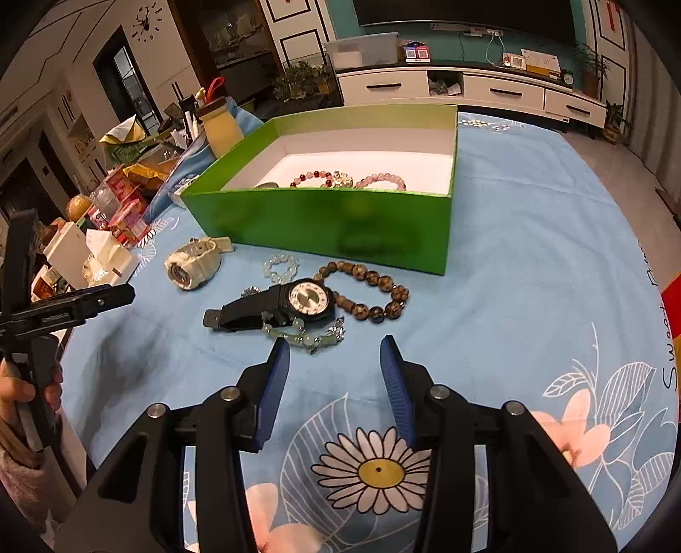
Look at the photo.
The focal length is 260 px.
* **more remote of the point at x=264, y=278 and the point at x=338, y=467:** the point at x=264, y=278
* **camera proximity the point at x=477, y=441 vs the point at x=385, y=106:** the point at x=477, y=441
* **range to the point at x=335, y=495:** 114 millimeters
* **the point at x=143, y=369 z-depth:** 202 millimeters
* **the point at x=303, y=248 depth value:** 239 millimeters
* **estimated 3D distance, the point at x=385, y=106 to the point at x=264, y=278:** 257 millimeters
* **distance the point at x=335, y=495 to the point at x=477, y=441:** 103 millimeters
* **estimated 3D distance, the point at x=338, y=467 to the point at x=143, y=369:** 214 millimeters
